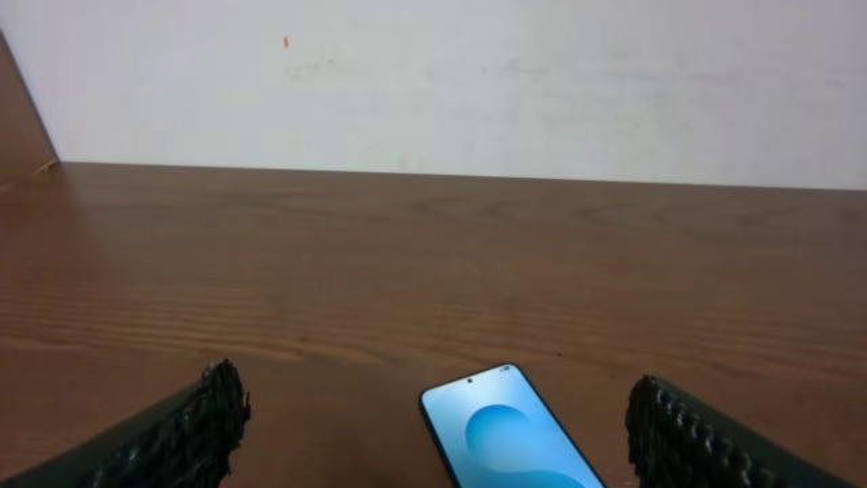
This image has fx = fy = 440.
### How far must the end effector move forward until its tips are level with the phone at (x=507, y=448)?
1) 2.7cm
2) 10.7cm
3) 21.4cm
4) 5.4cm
2

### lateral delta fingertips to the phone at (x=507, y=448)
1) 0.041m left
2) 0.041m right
2

